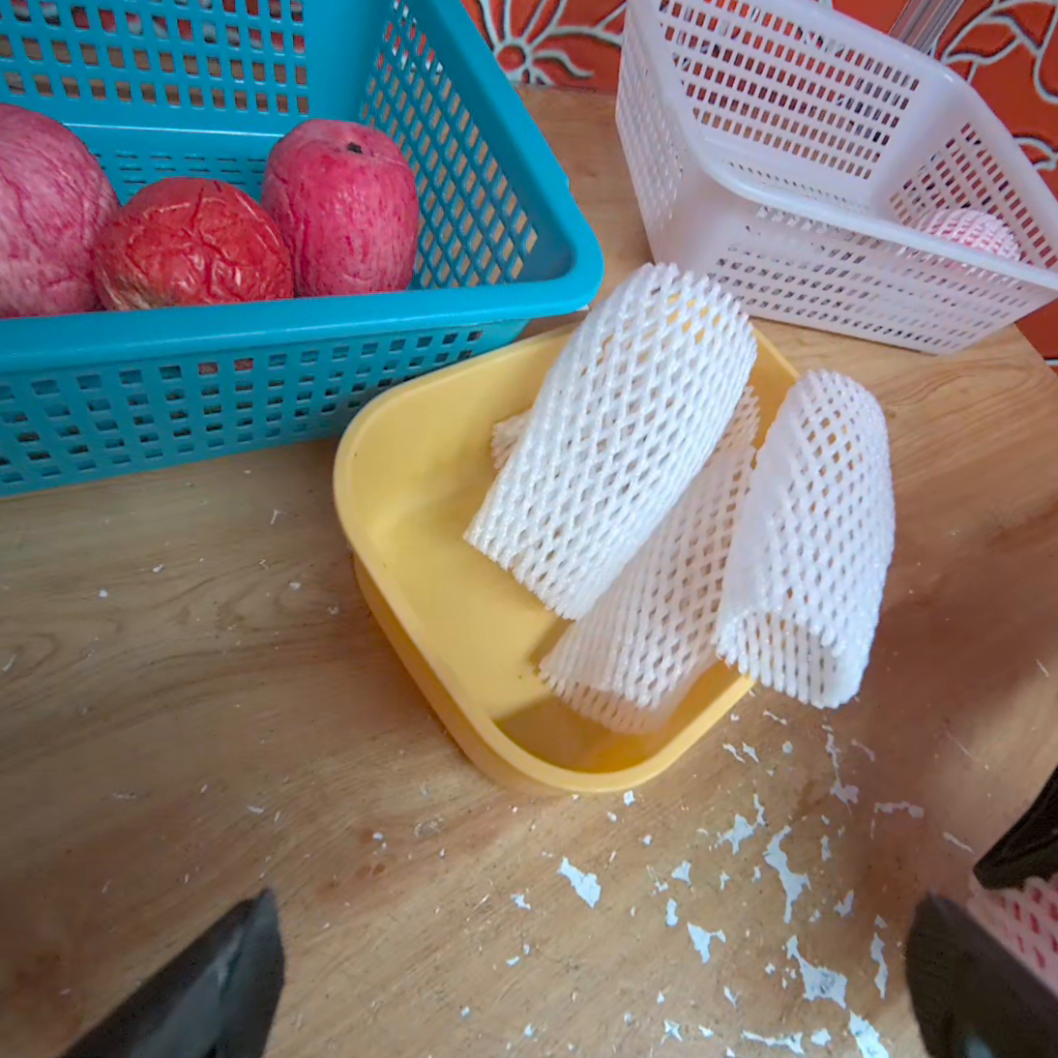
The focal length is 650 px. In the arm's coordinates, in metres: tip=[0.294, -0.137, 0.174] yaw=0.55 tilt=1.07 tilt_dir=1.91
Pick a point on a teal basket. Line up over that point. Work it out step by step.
Teal basket: pixel (278, 62)
Where the gripper would land: (434, 969)
Offset right in the picture ≈ -0.140 m
Offset up in the picture ≈ 0.388 m
Picture right, in the arm's axes = (cos(yaw), sin(yaw)) = (cos(0.55), sin(0.55)) = (0.853, 0.523)
Picture up, in the arm's axes = (-sin(yaw), cos(yaw)) = (-0.523, 0.853)
Move = offset right × picture right + offset up × picture up = -0.140 × (0.853, 0.523) + 0.388 × (-0.523, 0.853) = (-0.322, 0.258) m
New position = tip + move = (0.294, -0.137) + (-0.322, 0.258) = (-0.028, 0.121) m
Distance to move = √((-0.322)² + 0.258²) = 0.413 m
Lined up before the move (within 0.02 m)? 0.413 ≥ 0.02, so no
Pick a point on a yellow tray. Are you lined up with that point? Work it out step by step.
Yellow tray: pixel (471, 631)
Where the gripper would land: (434, 969)
Offset right in the picture ≈ 0.000 m
Offset up in the picture ≈ 0.117 m
Picture right, in the arm's axes = (cos(yaw), sin(yaw)) = (cos(0.55), sin(0.55)) = (0.853, 0.523)
Picture up, in the arm's axes = (-sin(yaw), cos(yaw)) = (-0.523, 0.853)
Move = offset right × picture right + offset up × picture up = 0.000 × (0.853, 0.523) + 0.117 × (-0.523, 0.853) = (-0.061, 0.100) m
New position = tip + move = (0.294, -0.137) + (-0.061, 0.100) = (0.233, -0.037) m
Distance to move = √((-0.061)² + 0.100²) = 0.117 m
Lined up (within 0.02 m)? 0.117 ≥ 0.02, so no
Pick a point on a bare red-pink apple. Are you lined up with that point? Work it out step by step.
Bare red-pink apple: pixel (0, 191)
Where the gripper would land: (434, 969)
Offset right in the picture ≈ -0.187 m
Offset up in the picture ≈ 0.215 m
Picture right, in the arm's axes = (cos(yaw), sin(yaw)) = (cos(0.55), sin(0.55)) = (0.853, 0.523)
Picture up, in the arm's axes = (-sin(yaw), cos(yaw)) = (-0.523, 0.853)
Move = offset right × picture right + offset up × picture up = -0.187 × (0.853, 0.523) + 0.215 × (-0.523, 0.853) = (-0.272, 0.086) m
New position = tip + move = (0.294, -0.137) + (-0.272, 0.086) = (0.022, -0.051) m
Distance to move = √((-0.272)² + 0.086²) = 0.285 m
Lined up (within 0.02 m)? 0.285 ≥ 0.02, so no
